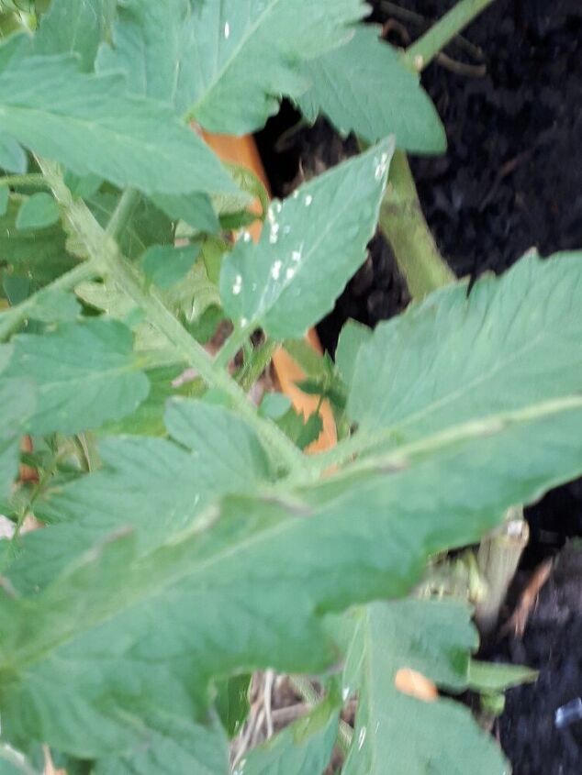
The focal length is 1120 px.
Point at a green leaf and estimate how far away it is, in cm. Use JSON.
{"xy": [146, 486], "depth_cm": 29.6}
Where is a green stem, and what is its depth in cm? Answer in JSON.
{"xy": [165, 318], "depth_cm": 33.9}
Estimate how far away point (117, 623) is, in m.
0.222
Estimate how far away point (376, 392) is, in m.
0.302
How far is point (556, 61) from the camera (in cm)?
47.1
